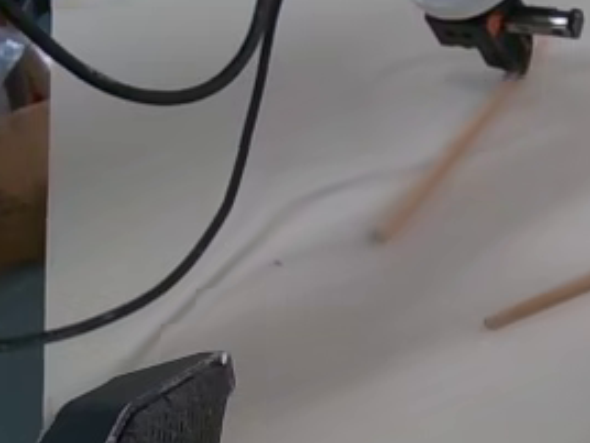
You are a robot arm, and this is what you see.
I need to know: is pixel (542, 31) nearer the camera than pixel (271, 400) is? Answer yes or no.
No
I need to know: is pixel (194, 389) nearer the camera than pixel (320, 245) is? Answer yes or no.
Yes
I need to know: is pixel (280, 303) nearer the camera than pixel (472, 179) is? Answer yes or no.
Yes
Give the depth of pixel (509, 199) relative to the camera. Report lengths in cm. Digits only.
42.4
what is distance between pixel (542, 31) and pixel (271, 400)
Report lengths in cm. Digits only.
27.1
